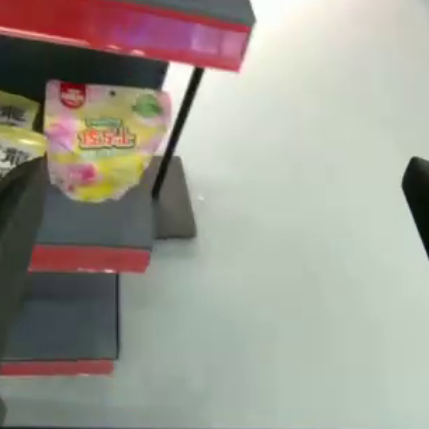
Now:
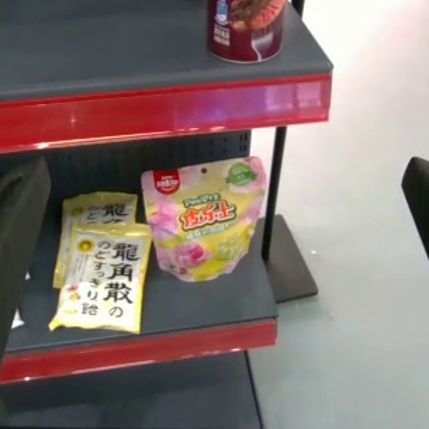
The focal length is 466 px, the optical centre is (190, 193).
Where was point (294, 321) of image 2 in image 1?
[168, 257]
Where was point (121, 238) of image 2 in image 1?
[13, 143]
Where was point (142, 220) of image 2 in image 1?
[39, 129]
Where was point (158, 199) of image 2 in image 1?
[59, 111]
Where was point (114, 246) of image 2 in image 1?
[4, 150]
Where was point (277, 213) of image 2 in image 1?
[176, 154]
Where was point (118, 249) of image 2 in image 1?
[8, 153]
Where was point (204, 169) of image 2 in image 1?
[113, 92]
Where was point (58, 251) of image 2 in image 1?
out of view
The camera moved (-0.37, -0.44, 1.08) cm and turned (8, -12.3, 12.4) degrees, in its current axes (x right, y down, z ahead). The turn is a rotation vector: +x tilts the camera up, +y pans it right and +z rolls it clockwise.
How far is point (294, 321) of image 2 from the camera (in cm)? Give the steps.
Same point in image 1: (168, 257)
Lens distortion: small
With the camera's turn undone = (168, 257) rotated by (-8, 12.3, -12.4) degrees = (291, 319)
Parallax in x = 291 - 294 = -3 px, too small to triangulate
Depth ≈ 131.0 cm
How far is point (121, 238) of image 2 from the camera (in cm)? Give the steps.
Same point in image 1: (13, 143)
Lens distortion: small
With the camera's turn undone = (13, 143) rotated by (-8, 12.3, -12.4) degrees = (121, 235)
Parallax in y = 235 - 238 = -3 px, too small to triangulate
Depth ≈ 77.5 cm
